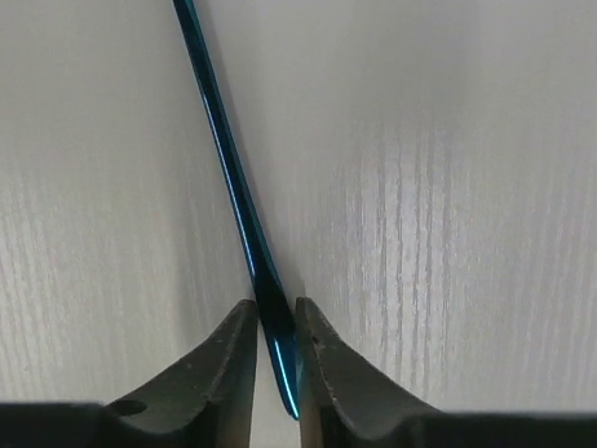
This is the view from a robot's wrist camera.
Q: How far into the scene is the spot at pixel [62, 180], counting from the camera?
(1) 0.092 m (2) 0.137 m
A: 2
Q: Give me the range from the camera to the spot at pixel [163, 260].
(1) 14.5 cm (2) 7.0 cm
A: 1
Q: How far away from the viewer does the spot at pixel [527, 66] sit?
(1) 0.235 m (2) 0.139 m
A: 2
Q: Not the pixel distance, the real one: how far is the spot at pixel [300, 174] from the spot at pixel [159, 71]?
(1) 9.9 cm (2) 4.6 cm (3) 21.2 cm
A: 2
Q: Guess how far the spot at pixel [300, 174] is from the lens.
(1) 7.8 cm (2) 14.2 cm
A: 2
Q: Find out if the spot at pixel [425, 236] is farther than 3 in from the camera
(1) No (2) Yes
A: 2
